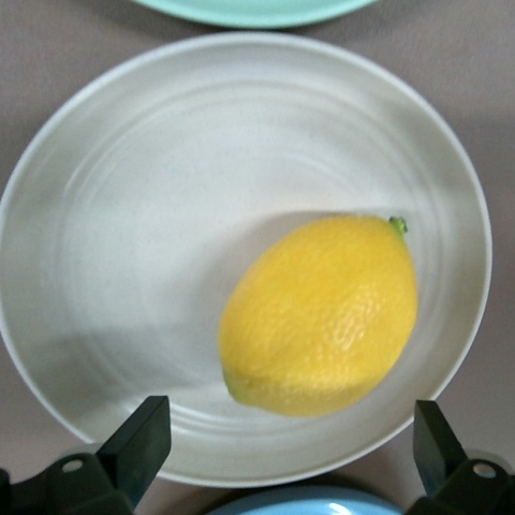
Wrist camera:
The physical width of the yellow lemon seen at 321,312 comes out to eight centimetres.
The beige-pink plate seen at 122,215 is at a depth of sixteen centimetres.
